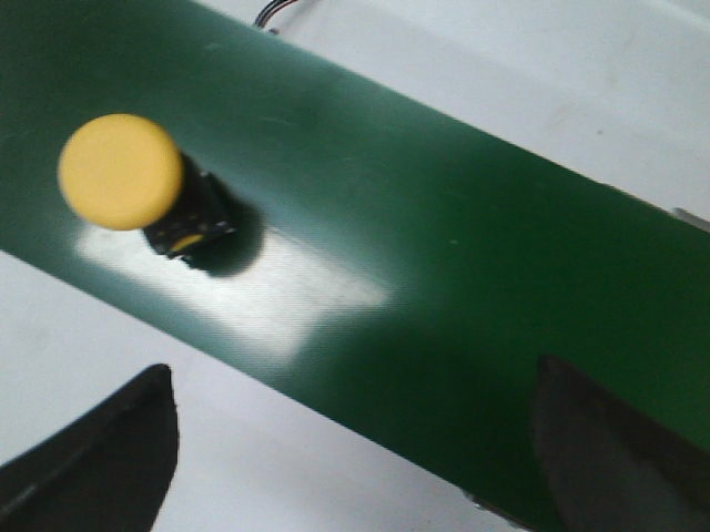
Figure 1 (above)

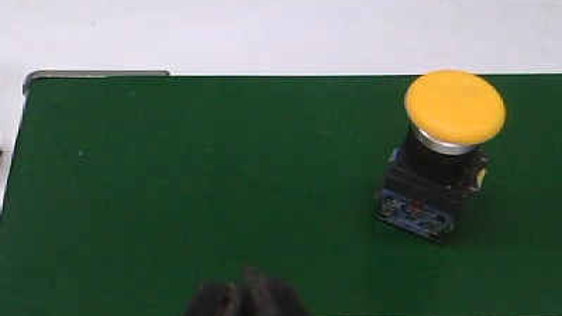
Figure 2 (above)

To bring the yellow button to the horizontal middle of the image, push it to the left.
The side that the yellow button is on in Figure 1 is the left.
